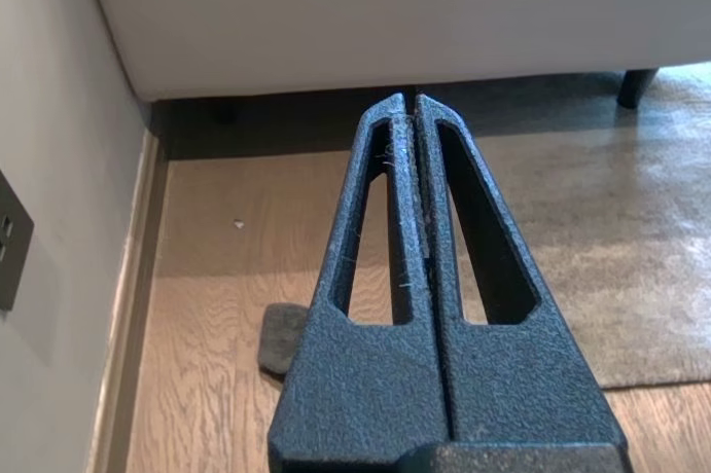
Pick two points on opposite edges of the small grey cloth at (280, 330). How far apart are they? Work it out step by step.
Physical size: about 8.4 cm
Edge pixels: (266, 373), (289, 303)
Size in the image = sqrt((289 - 266)^2 + (373 - 303)^2) = 74 px
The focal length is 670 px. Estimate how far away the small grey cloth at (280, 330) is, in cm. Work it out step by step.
Depth = focal length * physical size / size in the image = 670 * 8.4 / 74 = 76.1 cm
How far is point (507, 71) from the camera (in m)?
0.919
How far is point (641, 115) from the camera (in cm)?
107.3
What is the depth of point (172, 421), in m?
0.775
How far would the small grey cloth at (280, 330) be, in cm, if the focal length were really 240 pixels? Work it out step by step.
Depth = focal length * physical size / size in the image = 240 * 8.4 / 74 = 27.2 cm
